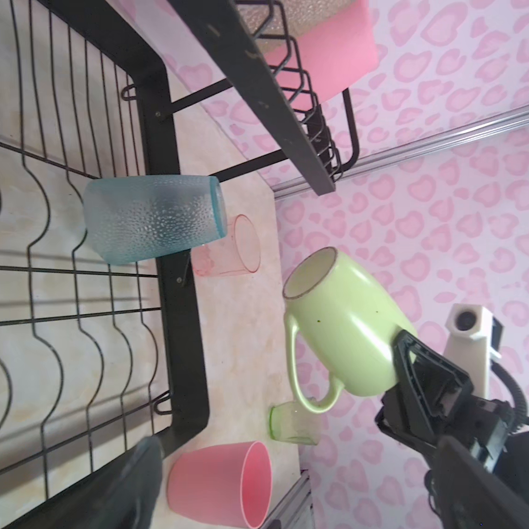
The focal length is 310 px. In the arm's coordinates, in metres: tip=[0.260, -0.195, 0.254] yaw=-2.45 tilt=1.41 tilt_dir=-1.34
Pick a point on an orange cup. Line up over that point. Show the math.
Orange cup: pixel (233, 245)
Going straight down, the gripper lands: left of the picture
Error right in the picture ~ 0.176 m
Error up in the picture ~ 0.269 m
Picture right, in the arm's axes = (cos(yaw), sin(yaw)) = (cos(-2.45), sin(-2.45)) = (-0.770, -0.638)
Picture up, in the arm's axes = (-sin(yaw), cos(yaw)) = (0.638, -0.770)
Move = error right * picture right + error up * picture up = 0.176 * (-0.770, -0.638) + 0.269 * (0.638, -0.770) = (0.036, -0.319) m
Target = tip + move = (0.260, -0.195) + (0.036, -0.319) = (0.296, -0.514) m
Distance to move = sqrt(0.036**2 + (-0.319)**2) = 0.321 m
Lined up before moving (within 0.02 m)? 0.321 >= 0.02, so no
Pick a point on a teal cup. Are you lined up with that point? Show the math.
Teal cup: pixel (150, 219)
Going straight down, the gripper lands: left of the picture
Error right in the picture ~ 0.044 m
Error up in the picture ~ 0.191 m
Picture right, in the arm's axes = (cos(yaw), sin(yaw)) = (cos(-2.45), sin(-2.45)) = (-0.770, -0.638)
Picture up, in the arm's axes = (-sin(yaw), cos(yaw)) = (0.638, -0.770)
Move = error right * picture right + error up * picture up = 0.044 * (-0.770, -0.638) + 0.191 * (0.638, -0.770) = (0.088, -0.175) m
Target = tip + move = (0.260, -0.195) + (0.088, -0.175) = (0.348, -0.370) m
Distance to move = sqrt(0.088**2 + (-0.175)**2) = 0.196 m
Lined up (within 0.02 m)? 0.196 >= 0.02, so no
